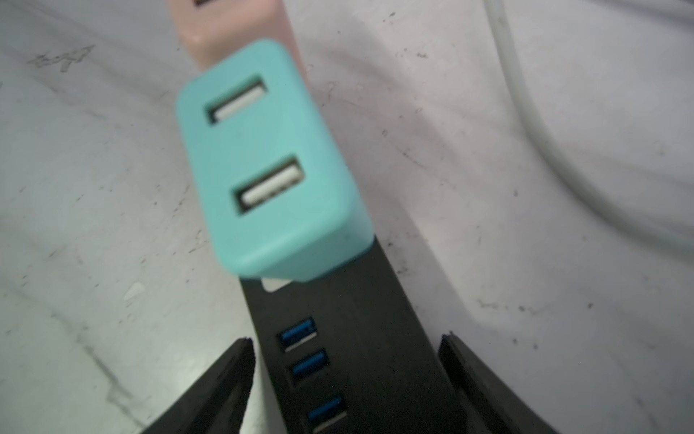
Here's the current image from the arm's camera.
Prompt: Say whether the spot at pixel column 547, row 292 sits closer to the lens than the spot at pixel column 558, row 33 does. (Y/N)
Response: Y

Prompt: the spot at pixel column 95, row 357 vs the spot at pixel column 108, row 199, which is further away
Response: the spot at pixel column 108, row 199

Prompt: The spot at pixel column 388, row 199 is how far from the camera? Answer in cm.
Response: 11.9cm

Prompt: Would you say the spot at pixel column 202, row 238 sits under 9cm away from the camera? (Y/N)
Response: N

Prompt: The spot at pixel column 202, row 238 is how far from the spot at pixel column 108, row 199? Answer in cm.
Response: 6.2cm

